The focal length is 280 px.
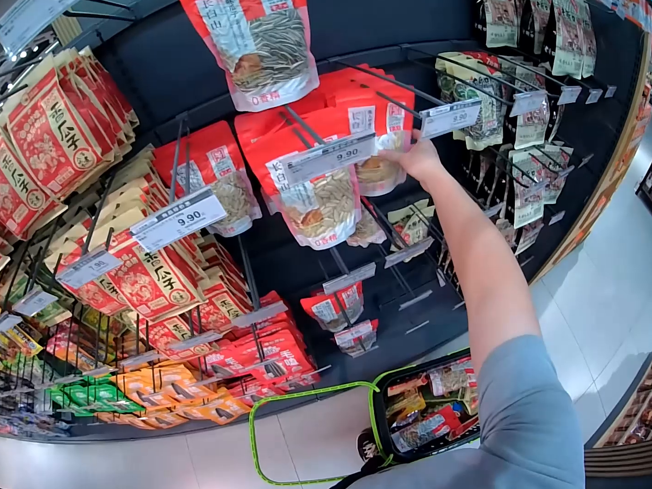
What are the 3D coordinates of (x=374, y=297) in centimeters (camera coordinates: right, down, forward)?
(24.1, 25.9, 136.0)

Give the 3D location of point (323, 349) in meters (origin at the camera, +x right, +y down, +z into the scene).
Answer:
(-0.008, 0.493, 1.264)

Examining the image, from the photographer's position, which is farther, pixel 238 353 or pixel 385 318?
pixel 385 318

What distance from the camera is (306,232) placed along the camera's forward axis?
20.49 inches

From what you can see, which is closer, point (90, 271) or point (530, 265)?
point (90, 271)

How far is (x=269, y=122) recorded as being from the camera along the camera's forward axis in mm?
470

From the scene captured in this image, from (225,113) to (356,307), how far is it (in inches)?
29.02

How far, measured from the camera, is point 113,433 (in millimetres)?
990

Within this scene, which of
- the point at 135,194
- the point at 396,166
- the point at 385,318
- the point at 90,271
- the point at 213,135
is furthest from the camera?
the point at 385,318

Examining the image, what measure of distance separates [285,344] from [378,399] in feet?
1.341

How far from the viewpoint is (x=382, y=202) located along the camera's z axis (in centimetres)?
98.6

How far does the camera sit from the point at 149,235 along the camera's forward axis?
253 mm

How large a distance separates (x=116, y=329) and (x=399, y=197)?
111.2cm

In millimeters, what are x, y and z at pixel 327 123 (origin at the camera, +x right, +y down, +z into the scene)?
(6, -186, 408)

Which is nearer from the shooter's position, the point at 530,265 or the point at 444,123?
the point at 444,123

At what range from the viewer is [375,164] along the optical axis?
1.729 feet

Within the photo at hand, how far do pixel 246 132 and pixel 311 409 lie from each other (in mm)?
1190

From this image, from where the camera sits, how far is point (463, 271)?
0.348 meters

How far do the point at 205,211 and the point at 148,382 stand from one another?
0.880 m

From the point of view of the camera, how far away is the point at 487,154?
2.694 ft

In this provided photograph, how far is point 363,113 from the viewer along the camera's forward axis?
46.2cm

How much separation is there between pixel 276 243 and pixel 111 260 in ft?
2.633

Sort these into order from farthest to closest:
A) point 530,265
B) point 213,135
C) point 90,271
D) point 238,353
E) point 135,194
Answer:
point 530,265 → point 238,353 → point 213,135 → point 135,194 → point 90,271
